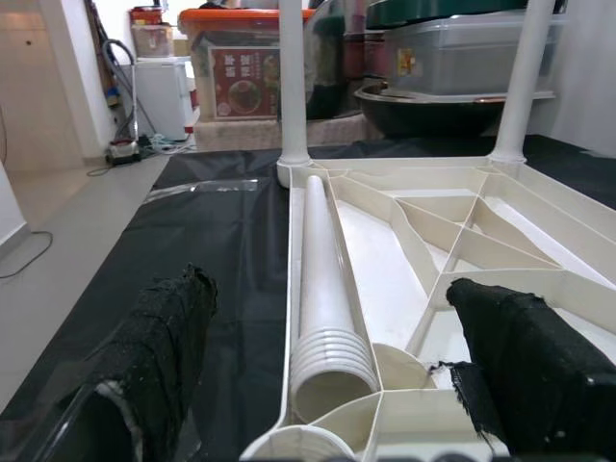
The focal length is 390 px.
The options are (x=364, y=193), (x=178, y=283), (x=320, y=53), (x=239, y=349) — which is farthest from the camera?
(x=320, y=53)

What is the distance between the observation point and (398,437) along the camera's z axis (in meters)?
0.178

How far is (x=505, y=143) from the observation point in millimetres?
574

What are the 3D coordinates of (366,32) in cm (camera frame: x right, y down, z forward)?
(16.1, -58.7, 115.1)

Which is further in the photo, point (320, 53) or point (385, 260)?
point (320, 53)

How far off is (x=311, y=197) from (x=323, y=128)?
0.718m

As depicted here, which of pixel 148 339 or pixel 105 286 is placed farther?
pixel 105 286

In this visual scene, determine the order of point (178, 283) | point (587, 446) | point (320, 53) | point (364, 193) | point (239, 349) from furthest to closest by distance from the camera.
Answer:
1. point (320, 53)
2. point (364, 193)
3. point (239, 349)
4. point (178, 283)
5. point (587, 446)

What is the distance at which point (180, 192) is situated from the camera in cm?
58.9

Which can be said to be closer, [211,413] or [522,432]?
[522,432]

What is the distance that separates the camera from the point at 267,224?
47.9 centimetres

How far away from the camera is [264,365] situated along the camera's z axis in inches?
10.88

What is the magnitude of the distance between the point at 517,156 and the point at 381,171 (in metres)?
0.200

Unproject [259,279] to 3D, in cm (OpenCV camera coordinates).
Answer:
(-4.9, 4.6, 37.2)

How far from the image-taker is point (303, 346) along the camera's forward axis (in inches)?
8.76

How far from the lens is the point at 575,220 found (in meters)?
0.395

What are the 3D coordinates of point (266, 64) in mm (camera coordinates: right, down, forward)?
(-125, -461, 1075)

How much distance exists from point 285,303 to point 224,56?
92.0 cm

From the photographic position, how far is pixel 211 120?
3.714 ft

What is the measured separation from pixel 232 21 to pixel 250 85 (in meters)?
0.163

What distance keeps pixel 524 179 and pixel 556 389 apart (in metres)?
0.549

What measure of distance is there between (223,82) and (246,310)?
2.998 feet

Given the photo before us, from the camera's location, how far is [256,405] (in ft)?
0.806
